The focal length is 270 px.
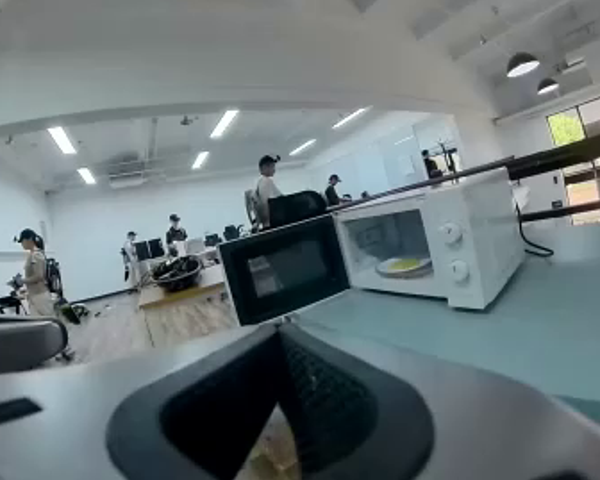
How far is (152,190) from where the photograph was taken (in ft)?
17.389

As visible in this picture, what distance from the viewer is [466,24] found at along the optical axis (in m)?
3.218

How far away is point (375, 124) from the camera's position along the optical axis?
5.080m

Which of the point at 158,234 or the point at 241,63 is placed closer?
the point at 241,63

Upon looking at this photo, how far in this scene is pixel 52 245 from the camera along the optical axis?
4465mm

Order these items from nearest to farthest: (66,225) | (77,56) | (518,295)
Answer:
(518,295) → (77,56) → (66,225)

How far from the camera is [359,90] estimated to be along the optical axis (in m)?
3.043

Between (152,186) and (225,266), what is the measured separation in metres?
5.617

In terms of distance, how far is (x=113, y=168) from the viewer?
187.25 inches

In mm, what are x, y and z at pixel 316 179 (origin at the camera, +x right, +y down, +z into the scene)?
(340, -1163, 5098)

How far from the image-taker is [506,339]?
39.4 cm

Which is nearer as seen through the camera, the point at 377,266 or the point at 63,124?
the point at 377,266

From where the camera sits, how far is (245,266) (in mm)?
733

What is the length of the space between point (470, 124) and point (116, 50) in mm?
5943

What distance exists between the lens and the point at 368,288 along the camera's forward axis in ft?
2.654

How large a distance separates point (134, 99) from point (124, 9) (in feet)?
3.402

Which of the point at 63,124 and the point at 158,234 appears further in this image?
the point at 158,234

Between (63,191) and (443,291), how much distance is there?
6.793 m

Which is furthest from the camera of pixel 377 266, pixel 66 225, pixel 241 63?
pixel 66 225

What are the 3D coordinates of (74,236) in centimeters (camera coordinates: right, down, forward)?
(-479.4, 12.4, 468.1)

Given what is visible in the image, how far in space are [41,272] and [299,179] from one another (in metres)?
4.374

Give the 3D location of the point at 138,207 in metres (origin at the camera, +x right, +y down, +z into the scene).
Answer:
(-3.525, -0.600, 5.250)

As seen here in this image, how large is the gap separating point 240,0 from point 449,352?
3451 mm
